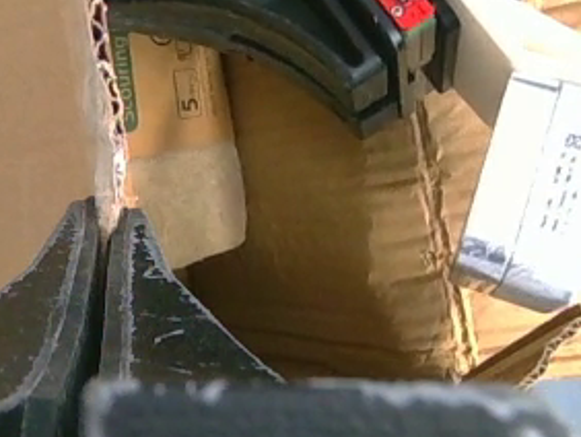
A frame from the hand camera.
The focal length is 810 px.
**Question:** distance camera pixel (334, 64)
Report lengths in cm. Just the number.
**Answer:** 18.4

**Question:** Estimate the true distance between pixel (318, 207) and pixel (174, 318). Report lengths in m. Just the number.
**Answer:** 0.197

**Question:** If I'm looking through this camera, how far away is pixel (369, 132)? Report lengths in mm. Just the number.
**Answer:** 216

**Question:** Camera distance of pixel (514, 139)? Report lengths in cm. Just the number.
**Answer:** 16.8

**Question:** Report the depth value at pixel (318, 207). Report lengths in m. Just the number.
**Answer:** 0.289

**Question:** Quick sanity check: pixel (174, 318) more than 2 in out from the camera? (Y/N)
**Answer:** Y

